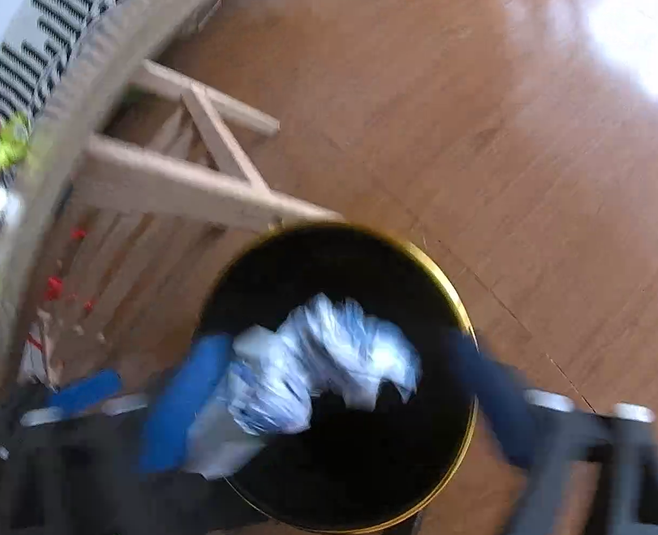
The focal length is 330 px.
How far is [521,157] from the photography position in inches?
9.03

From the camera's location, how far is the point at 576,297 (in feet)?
0.645

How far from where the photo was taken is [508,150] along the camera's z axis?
0.235 meters

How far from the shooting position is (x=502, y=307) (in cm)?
22.2

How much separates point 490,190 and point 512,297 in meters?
0.086

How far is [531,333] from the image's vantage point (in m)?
0.208

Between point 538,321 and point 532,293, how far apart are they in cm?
2.2

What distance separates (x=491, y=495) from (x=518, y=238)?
0.705 ft

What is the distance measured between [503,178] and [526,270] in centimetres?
7.8

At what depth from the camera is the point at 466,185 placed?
0.248 meters

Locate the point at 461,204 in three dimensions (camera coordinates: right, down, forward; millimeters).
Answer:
(106, -50, 247)

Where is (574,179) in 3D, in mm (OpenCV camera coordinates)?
(199, -69, 207)

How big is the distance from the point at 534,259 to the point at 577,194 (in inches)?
2.68

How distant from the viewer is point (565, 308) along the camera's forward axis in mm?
200

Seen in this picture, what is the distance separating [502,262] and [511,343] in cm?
6.2

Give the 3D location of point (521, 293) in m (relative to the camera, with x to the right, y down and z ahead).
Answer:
(0.143, 0.021, 0.217)

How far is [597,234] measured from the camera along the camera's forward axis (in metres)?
0.194

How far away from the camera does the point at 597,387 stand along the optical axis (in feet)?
0.574
